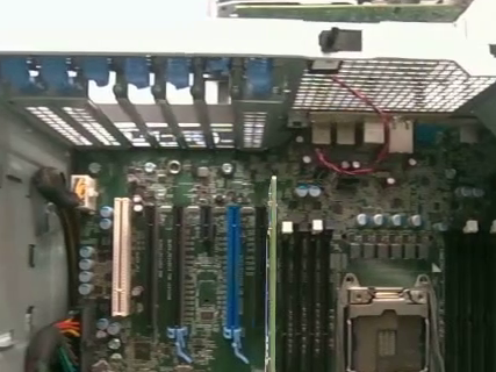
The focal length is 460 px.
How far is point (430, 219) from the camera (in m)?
0.347
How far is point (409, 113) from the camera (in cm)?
31.4
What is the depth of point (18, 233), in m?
0.266
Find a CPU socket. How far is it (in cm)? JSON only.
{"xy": [385, 326], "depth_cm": 34.1}
